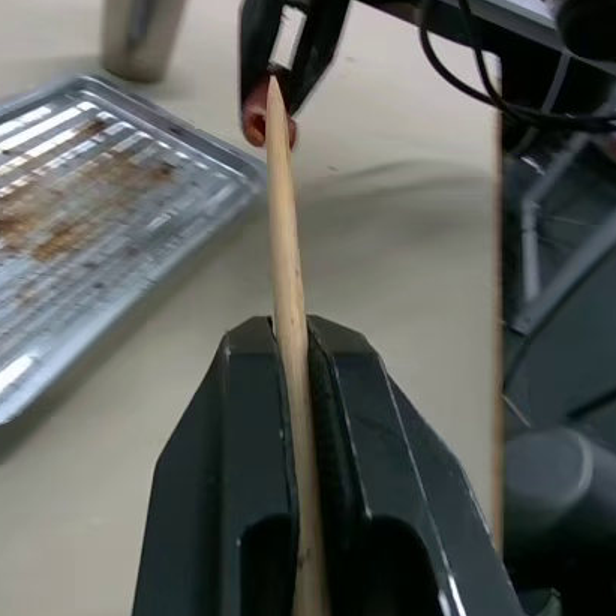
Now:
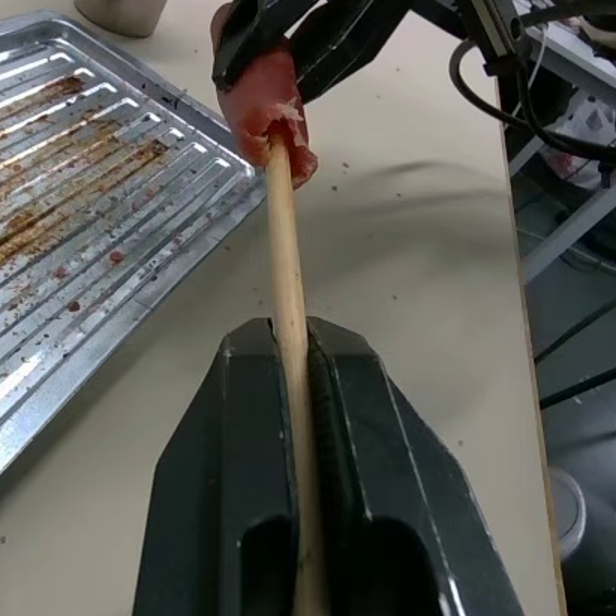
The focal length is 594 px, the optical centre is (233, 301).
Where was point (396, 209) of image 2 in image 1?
[378, 200]
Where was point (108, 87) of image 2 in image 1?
[127, 125]
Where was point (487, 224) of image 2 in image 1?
[466, 205]
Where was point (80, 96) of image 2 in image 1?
[107, 136]
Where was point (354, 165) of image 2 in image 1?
[341, 168]
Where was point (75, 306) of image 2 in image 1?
[99, 285]
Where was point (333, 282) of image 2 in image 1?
[314, 261]
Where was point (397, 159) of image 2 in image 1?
[383, 158]
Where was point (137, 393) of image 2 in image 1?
[147, 342]
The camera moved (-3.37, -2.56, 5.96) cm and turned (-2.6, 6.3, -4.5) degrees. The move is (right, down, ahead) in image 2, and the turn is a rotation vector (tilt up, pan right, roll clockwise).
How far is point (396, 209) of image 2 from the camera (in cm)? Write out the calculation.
Match in image 1: (378, 200)
Lens distortion: small
Without the rotation = (378, 200) rotated by (2.6, -6.3, 4.5) degrees = (320, 184)
Shift in x = 320 - 396 = -76 px
Pixels from centre = 320 - 233 = 87 px
Depth = (focal length × move right - pixels from centre × move ahead) / shift = (594 × (-3.37) - 87 × 5.96) / (-76) = (-2001.78 - 518.52) / (-76) = -2520.3 / (-76) = 33.2 cm
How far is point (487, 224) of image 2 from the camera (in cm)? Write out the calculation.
Match in image 1: (466, 205)
Lens distortion: small
Without the rotation = (466, 205) rotated by (2.6, -6.3, 4.5) degrees = (403, 197)
Shift in x = 403 - 487 = -84 px
Pixels from centre = 403 - 233 = 170 px
Depth = (focal length × move right - pixels from centre × move ahead) / shift = (594 × (-3.37) - 170 × 5.96) / (-84) = (-2001.78 - 1013.2) / (-84) = -3014.98 / (-84) = 35.9 cm
